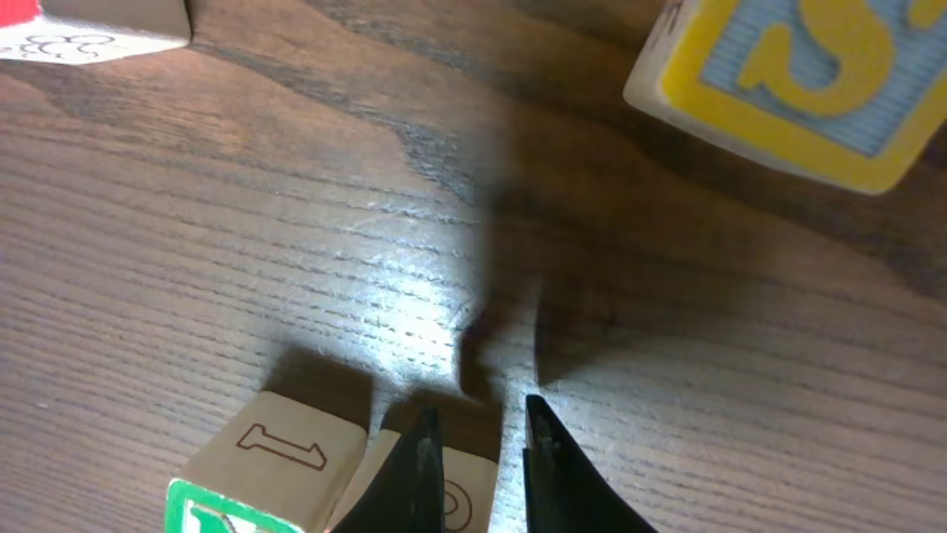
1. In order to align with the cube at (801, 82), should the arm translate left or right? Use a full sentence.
Horizontally, the cube at (801, 82) is offset from the gripper to the right.
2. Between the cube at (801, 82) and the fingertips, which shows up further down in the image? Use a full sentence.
The fingertips are further down in the image.
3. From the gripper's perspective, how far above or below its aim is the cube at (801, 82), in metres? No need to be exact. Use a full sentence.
From the hand camera's perspective, the cube at (801, 82) is offset from the gripper centerline by 0.07 m up.
